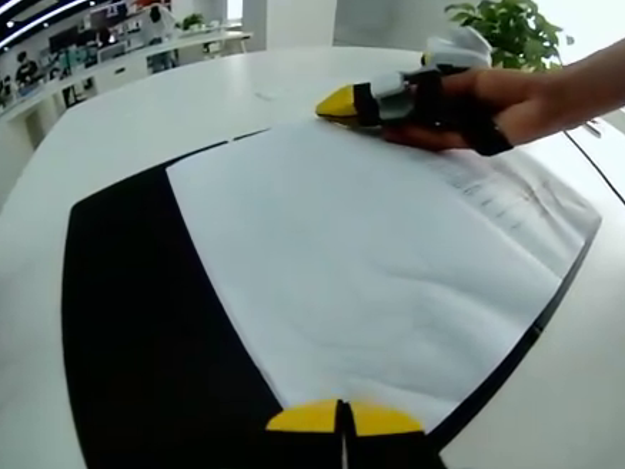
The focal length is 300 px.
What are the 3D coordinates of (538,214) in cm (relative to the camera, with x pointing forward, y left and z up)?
(20.8, -19.5, 2.2)

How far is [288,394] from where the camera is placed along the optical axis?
0.12 meters

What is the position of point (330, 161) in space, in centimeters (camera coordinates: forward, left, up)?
(25.8, -1.5, 6.4)

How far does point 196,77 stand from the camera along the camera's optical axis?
23.63 inches

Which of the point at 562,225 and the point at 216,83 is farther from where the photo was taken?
the point at 216,83

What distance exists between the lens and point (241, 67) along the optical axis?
0.65 m

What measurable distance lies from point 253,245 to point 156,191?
12.4cm

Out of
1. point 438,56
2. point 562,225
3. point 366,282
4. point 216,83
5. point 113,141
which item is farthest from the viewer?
point 216,83

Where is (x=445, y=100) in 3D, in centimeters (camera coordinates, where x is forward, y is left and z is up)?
(23.8, -11.8, 12.7)

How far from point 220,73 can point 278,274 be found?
62.8 cm

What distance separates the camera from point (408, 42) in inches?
95.36

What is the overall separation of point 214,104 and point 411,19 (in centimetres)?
285.6

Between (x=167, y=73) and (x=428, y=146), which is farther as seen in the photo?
(x=167, y=73)

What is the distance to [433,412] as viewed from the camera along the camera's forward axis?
10.8 centimetres

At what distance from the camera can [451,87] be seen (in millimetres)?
231

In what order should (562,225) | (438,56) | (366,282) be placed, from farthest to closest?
(438,56), (562,225), (366,282)

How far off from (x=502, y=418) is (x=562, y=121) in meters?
0.24

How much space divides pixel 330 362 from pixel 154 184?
0.727 feet

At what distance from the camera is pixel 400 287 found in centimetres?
15.9

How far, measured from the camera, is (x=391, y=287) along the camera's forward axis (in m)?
0.16

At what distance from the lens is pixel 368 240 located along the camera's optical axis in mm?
186

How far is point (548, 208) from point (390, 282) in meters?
0.19

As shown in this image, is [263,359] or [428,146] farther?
[428,146]
